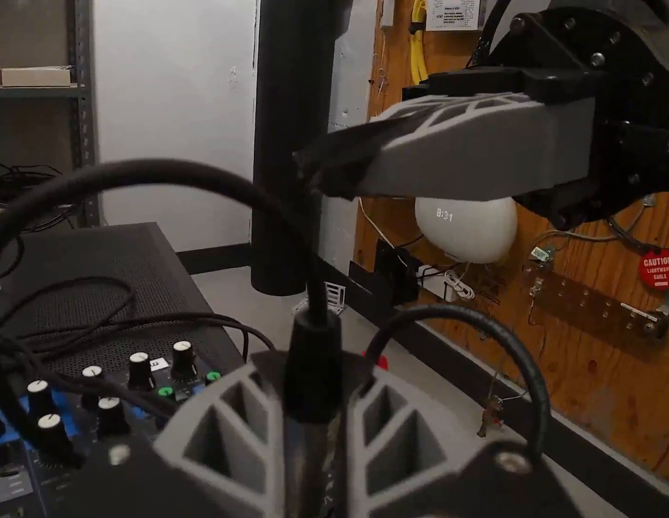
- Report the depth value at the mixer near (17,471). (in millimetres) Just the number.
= 177
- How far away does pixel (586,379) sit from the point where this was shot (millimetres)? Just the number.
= 1026
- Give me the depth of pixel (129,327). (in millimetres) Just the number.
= 344
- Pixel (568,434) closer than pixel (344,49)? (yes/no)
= Yes
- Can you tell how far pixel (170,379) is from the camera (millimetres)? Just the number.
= 252
